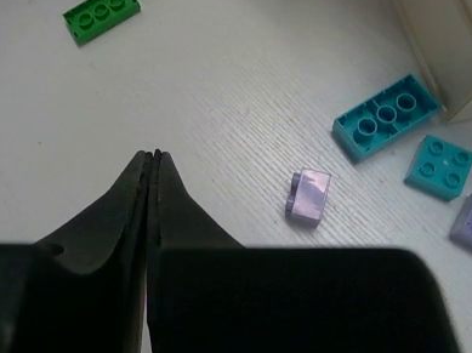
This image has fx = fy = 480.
the teal-blue plastic brick near column 404, row 106 max extent (meters) = 0.068
the teal-blue plastic brick near column 404, row 106 real width (meters) = 0.033
